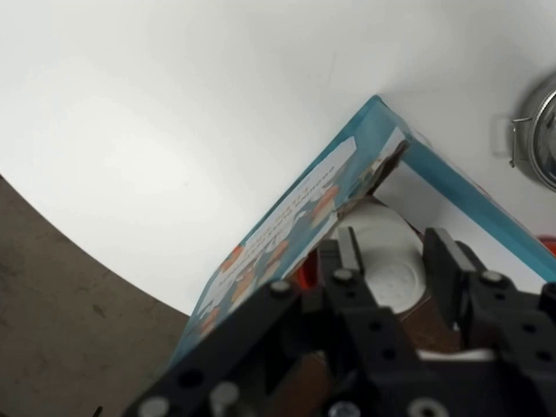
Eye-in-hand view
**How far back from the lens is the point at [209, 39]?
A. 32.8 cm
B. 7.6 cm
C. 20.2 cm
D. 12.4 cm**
A. 32.8 cm

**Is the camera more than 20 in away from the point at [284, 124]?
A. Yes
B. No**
B. No

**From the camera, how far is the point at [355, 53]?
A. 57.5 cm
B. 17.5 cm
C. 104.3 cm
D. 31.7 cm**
D. 31.7 cm

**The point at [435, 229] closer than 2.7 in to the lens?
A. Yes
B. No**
B. No

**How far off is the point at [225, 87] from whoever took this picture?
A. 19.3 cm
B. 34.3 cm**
B. 34.3 cm

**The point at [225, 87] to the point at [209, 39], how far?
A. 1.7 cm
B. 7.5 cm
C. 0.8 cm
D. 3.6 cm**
D. 3.6 cm

